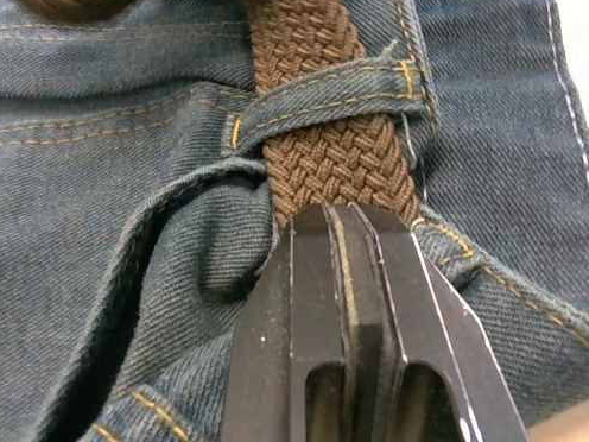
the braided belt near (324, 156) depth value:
9 centimetres
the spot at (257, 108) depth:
10 centimetres
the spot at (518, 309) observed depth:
8 centimetres
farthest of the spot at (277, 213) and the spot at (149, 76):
the spot at (149, 76)
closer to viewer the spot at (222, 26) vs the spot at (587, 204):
the spot at (587, 204)
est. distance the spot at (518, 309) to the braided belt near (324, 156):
5 centimetres
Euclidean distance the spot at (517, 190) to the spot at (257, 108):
6 centimetres
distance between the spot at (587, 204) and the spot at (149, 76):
11 centimetres
